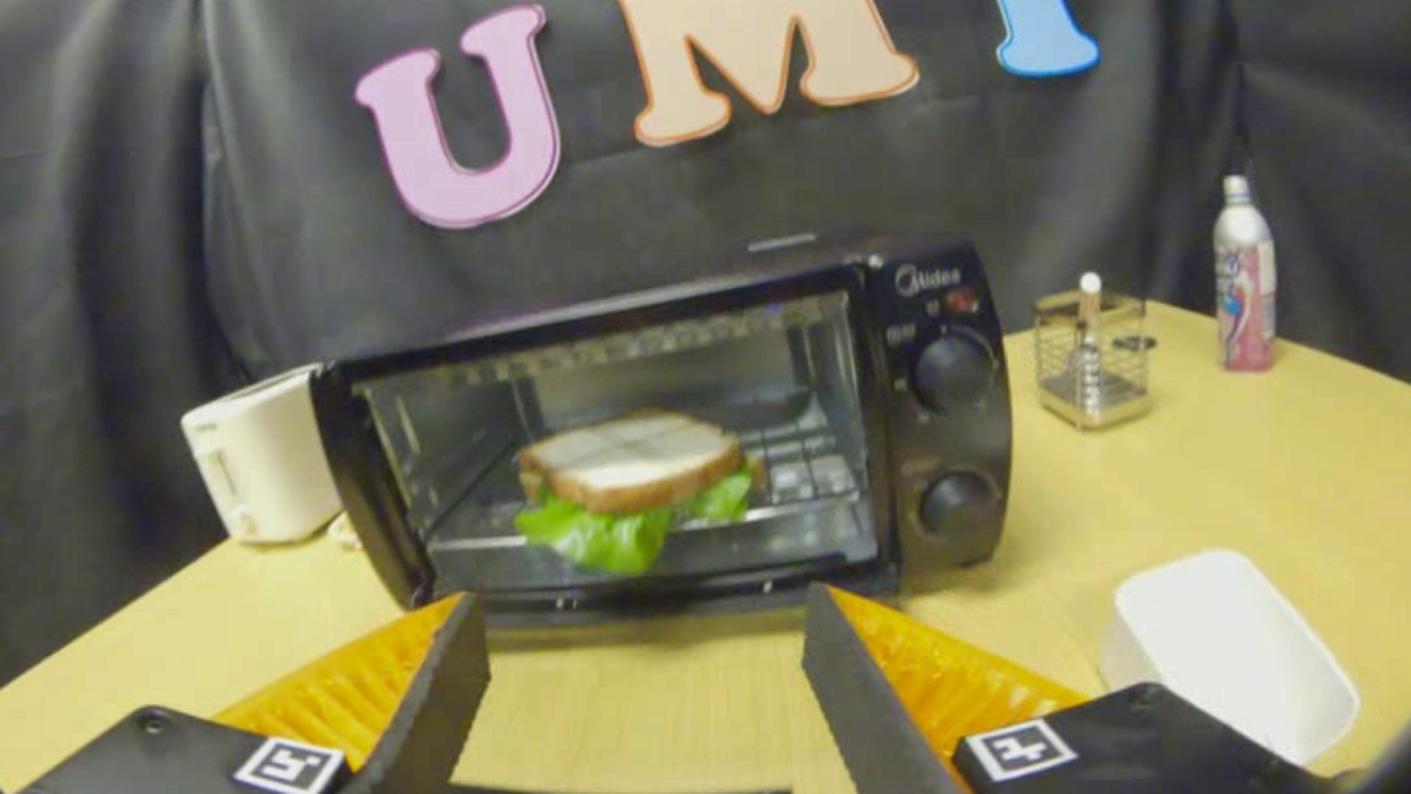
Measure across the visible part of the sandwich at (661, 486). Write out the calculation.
Actual size ≈ 12.5 cm
Edges: (519, 524), (756, 461)
Apparent size = sqrt((756 - 519)^2 + (524 - 461)^2) = 245 px
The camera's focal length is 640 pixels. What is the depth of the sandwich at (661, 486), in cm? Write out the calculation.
Depth = focal length * actual size / apparent size = 640 * 12.5 / 245 = 32.7 cm
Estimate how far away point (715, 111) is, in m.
0.69
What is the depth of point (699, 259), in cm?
75.1
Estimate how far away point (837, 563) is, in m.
0.30
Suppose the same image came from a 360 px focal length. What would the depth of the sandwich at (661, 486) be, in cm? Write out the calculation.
Depth = focal length * actual size / apparent size = 360 * 12.5 / 245 = 18.4 cm
